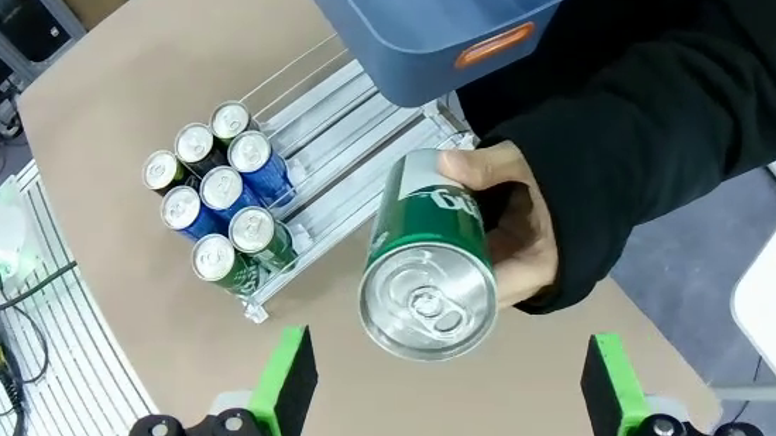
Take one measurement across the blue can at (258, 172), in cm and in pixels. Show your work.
Real size: about 4.6 cm
Endpoints: (248, 182), (278, 156)
Size in the image = sqrt((278 - 248)^2 + (182 - 156)^2) = 40 px
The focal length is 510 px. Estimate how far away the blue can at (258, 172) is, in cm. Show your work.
Depth = focal length * real size / size in the image = 510 * 4.6 / 40 = 58.6 cm
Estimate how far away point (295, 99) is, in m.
0.728
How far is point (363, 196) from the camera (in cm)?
68.1
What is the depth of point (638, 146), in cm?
33.3
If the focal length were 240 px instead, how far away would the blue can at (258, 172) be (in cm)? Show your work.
Depth = focal length * real size / size in the image = 240 * 4.6 / 40 = 27.6 cm
